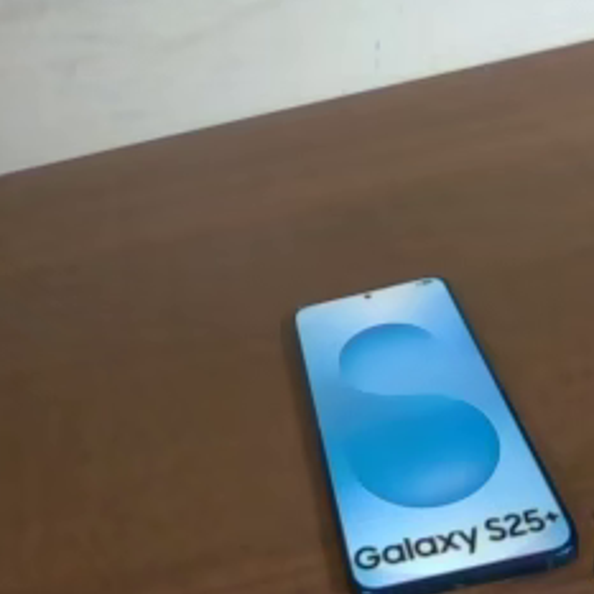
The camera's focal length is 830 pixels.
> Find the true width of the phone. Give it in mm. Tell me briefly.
74 mm
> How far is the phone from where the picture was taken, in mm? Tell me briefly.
Close to 279 mm.
